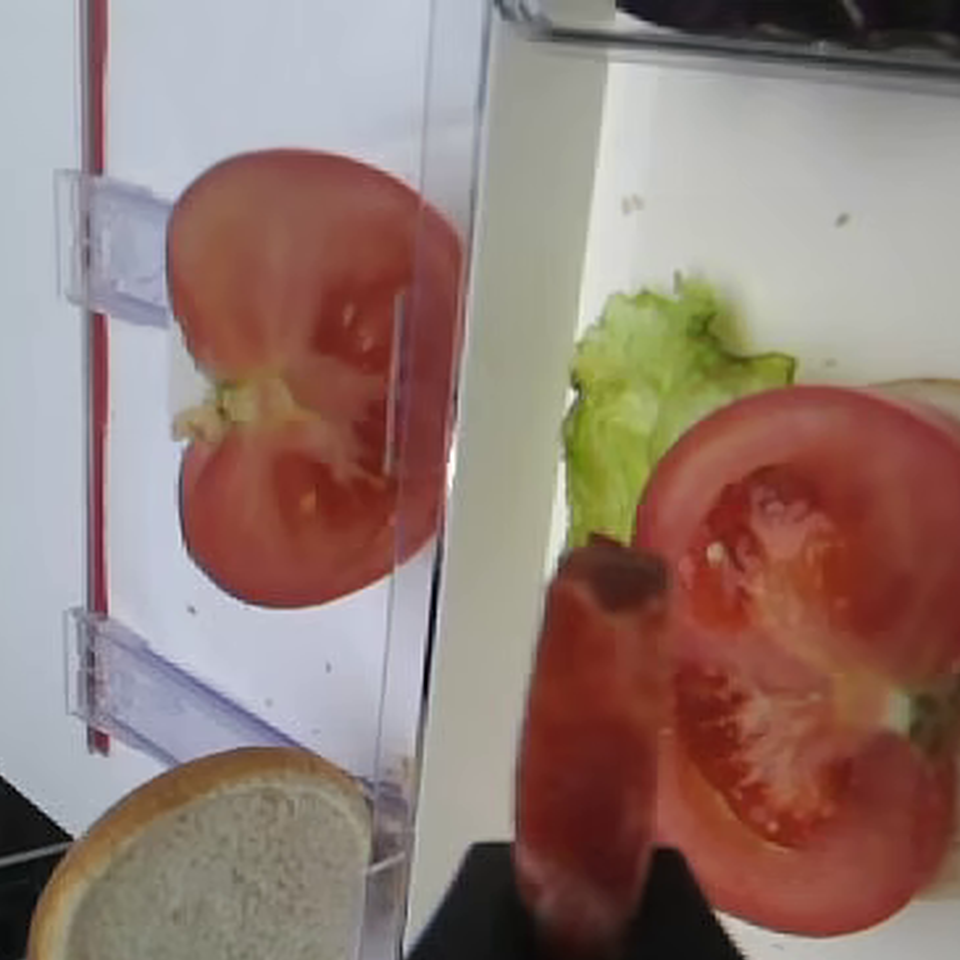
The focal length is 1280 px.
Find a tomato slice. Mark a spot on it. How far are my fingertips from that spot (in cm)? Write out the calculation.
Where the fingertips would meet: at (578, 946), depth ≈ 11.9 cm
Tomato slice: at (840, 532), depth ≈ 19.8 cm
Forward = object depth - fingertip depth = 19.8 - 11.9 = 7.9 cm
Right of the fingertips ≈ 4.0 cm
Down from the fingertips ≈ -4.2 cm
Distance = √(forward² + right² + down²) = √(7.9² + 4.0² + (-4.2)²) = 9.8 cm
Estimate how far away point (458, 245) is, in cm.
24.9
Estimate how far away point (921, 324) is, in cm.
21.5
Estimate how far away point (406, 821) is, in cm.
29.6
